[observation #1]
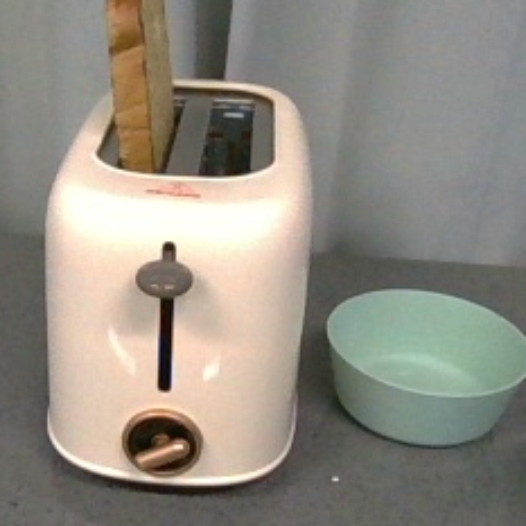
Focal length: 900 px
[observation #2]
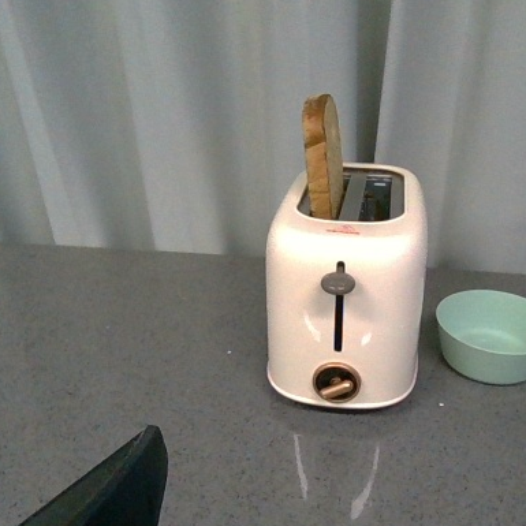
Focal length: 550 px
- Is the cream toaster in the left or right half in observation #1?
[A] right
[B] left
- B
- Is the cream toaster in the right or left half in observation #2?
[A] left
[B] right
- B
